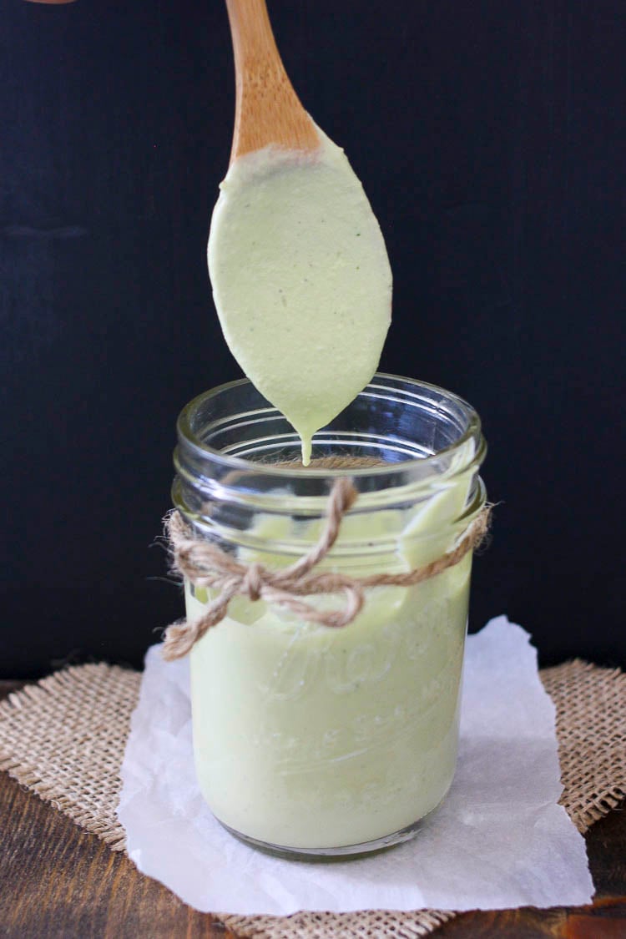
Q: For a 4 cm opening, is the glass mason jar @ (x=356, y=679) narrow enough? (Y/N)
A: N
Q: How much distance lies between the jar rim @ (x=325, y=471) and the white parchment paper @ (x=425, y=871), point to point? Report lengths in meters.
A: Close to 0.103 m.
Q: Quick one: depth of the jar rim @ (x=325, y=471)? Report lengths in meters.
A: The camera is 0.364 m from the jar rim @ (x=325, y=471).
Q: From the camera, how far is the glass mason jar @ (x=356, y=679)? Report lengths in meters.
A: Around 0.379 m.
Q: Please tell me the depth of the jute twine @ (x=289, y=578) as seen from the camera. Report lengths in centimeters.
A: Approximately 35.8 cm.
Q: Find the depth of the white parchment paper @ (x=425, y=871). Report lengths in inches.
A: Roughly 15.5 in from the viewpoint.
